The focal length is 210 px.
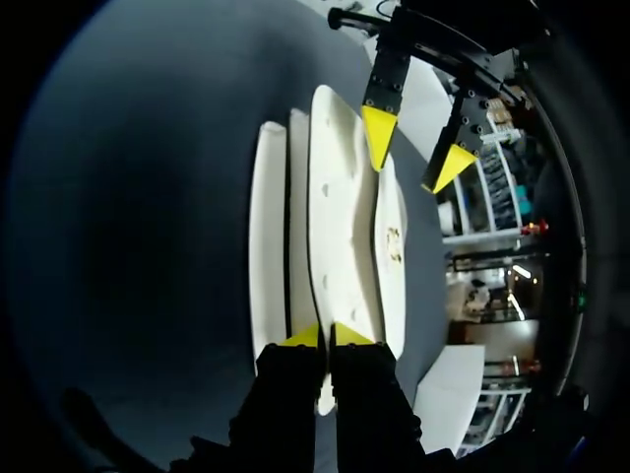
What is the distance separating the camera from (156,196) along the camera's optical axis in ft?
0.288

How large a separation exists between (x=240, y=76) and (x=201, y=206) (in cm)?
13.0

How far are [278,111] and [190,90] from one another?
3.33 inches

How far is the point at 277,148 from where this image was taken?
0.499ft

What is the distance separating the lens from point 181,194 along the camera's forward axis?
100 millimetres

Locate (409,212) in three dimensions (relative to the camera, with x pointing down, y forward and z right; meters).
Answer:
(-0.061, 0.362, 0.154)

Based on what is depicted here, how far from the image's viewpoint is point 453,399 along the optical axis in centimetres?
28.4

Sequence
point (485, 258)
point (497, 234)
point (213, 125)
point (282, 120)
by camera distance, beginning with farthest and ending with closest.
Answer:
1. point (485, 258)
2. point (497, 234)
3. point (282, 120)
4. point (213, 125)

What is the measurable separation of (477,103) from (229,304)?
8.05 inches

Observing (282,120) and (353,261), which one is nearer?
(353,261)

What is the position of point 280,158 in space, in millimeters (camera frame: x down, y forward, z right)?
(-69, 153, -36)

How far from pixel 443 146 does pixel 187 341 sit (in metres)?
0.197

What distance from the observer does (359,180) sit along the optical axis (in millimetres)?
138

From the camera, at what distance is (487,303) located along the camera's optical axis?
322.7 cm

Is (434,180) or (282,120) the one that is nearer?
(434,180)

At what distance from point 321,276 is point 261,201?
0.072 metres

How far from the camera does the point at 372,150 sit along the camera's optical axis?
0.116 meters

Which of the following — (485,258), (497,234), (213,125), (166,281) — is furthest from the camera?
(485,258)

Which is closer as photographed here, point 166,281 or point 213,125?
point 166,281

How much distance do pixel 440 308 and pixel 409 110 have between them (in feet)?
1.661

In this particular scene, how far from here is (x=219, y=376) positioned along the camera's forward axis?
0.330 ft

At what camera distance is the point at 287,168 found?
15.5 cm

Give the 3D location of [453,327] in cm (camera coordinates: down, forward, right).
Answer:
(171.6, 353.2, 266.7)
